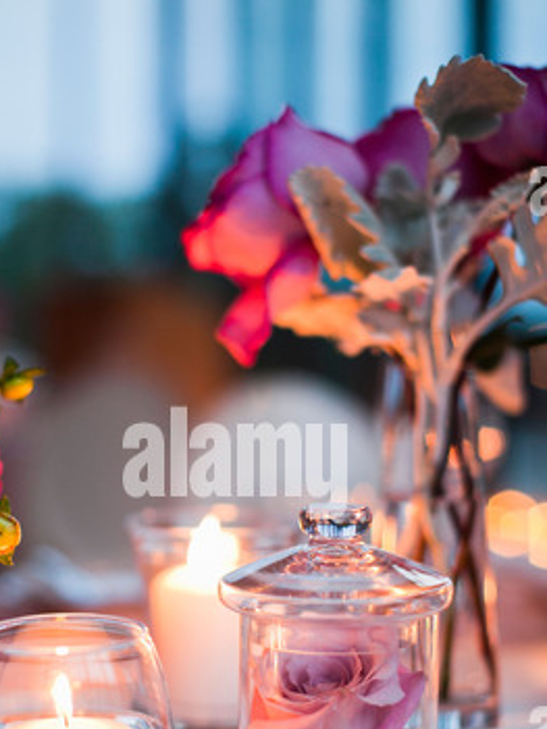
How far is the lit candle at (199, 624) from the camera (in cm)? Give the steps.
Edge pixels: (205, 516), (205, 728)
Actual span ≈ 14.7 cm
Span in pixels = 728 - 516 = 212 px
Focal length ≈ 1140 px
Depth = focal length * actual span / span in pixels = 1140 * 14.7 / 212 = 79.0 cm
